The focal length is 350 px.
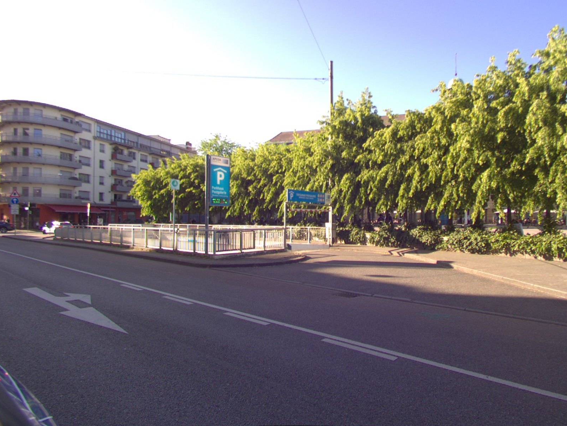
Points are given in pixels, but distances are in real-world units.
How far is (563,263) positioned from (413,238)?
20.4 feet

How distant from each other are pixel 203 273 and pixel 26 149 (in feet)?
184

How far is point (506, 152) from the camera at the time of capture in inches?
491

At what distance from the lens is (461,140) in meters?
13.0

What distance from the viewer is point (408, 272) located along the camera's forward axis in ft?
34.3

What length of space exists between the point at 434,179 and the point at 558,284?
24.3 ft

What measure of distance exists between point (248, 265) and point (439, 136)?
31.5ft

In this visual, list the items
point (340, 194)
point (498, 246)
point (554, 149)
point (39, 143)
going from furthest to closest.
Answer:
point (39, 143) → point (340, 194) → point (498, 246) → point (554, 149)

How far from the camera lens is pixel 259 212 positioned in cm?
2842

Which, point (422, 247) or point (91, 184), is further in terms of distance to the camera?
point (91, 184)

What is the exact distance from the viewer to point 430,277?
9605mm

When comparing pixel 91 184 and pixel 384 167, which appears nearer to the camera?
pixel 384 167

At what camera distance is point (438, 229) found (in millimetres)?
17337

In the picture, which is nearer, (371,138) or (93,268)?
(93,268)

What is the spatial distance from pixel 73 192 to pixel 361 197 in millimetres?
54800

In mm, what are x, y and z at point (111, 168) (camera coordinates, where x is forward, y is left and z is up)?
(65619, 31287, 7960)

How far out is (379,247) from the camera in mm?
18437

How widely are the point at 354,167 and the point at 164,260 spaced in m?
10.9

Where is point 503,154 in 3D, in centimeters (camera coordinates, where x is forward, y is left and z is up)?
(1266, -808, 207)

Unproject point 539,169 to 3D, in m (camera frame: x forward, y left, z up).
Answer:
(11.65, -8.70, 1.43)

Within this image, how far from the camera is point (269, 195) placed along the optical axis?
26.0 m

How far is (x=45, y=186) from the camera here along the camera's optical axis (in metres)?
54.2

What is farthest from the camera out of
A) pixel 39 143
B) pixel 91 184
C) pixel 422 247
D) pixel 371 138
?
pixel 91 184
